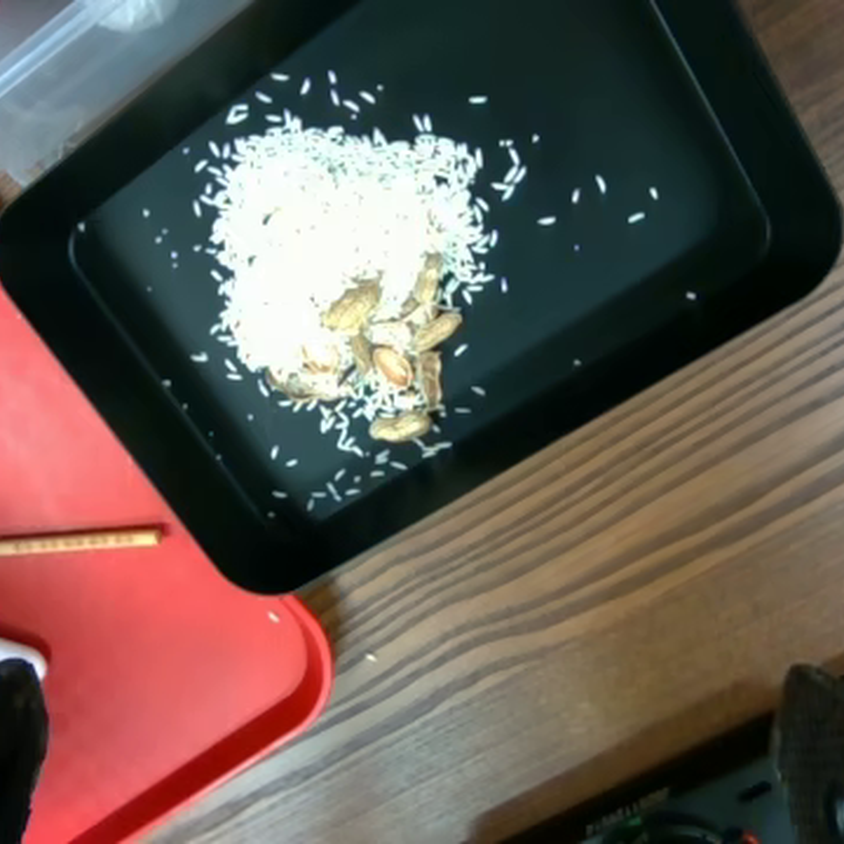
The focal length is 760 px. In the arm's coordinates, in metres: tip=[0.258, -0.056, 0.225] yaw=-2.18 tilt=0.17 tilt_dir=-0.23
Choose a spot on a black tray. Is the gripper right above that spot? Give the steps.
Black tray: at (627, 78)
Spot straight below the gripper: (446, 355)
Error right in the image ≈ 0.065 m
Error up in the image ≈ 0.108 m
Image right, in the arm's axes = (cos(yaw), sin(yaw)) = (cos(-2.18), sin(-2.18)) = (-0.572, -0.820)
Image up, in the arm's axes = (-sin(yaw), cos(yaw)) = (0.820, -0.572)
Move = error right × image right + error up × image up = 0.065 × (-0.572, -0.820) + 0.108 × (0.820, -0.572) = (0.051, -0.115) m
New position = tip + move = (0.258, -0.056) + (0.051, -0.115) = (0.309, -0.171) m
Length of the move = √(0.051² + (-0.115)²) = 0.126 m
Lined up (within 0.02 m)? 0.126 ≥ 0.02, so no
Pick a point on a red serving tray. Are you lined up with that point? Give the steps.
Red serving tray: at (188, 681)
Spot straight below the gripper: (446, 355)
Error right in the image ≈ -0.127 m
Error up in the image ≈ -0.168 m
Image right, in the arm's axes = (cos(yaw), sin(yaw)) = (cos(-2.18), sin(-2.18)) = (-0.572, -0.820)
Image up, in the arm's axes = (-sin(yaw), cos(yaw)) = (0.820, -0.572)
Move = error right × image right + error up × image up = -0.127 × (-0.572, -0.820) + (-0.168) × (0.820, -0.572) = (-0.065, 0.200) m
New position = tip + move = (0.258, -0.056) + (-0.065, 0.200) = (0.193, 0.144) m
Length of the move = √((-0.065)² + 0.200²) = 0.210 m
Lined up (within 0.02 m)? 0.210 ≥ 0.02, so no
